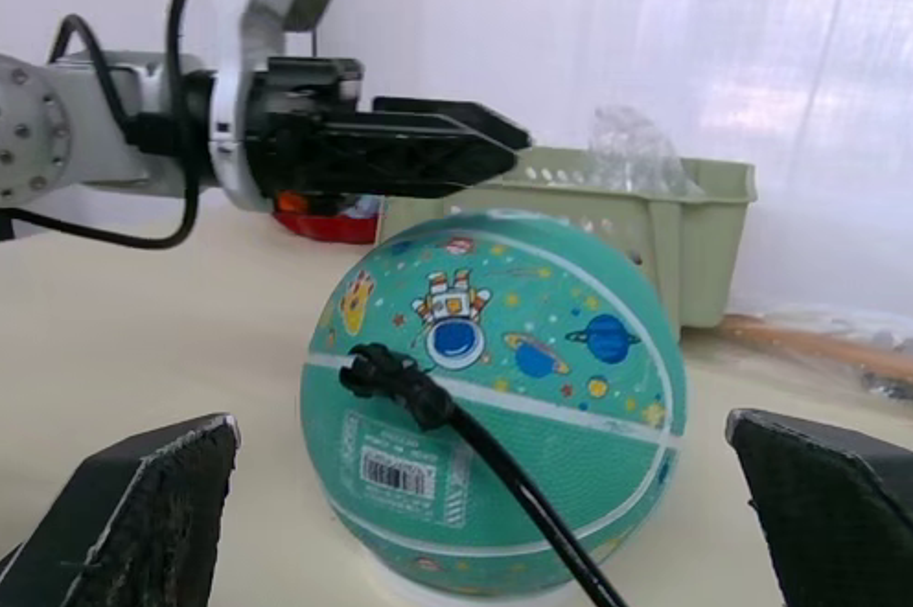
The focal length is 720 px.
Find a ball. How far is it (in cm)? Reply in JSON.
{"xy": [538, 326], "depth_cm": 26.7}
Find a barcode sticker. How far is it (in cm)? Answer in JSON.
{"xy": [407, 477], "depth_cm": 27.1}
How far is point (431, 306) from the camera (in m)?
0.278
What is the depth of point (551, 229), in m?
0.300
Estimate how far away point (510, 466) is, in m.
0.236
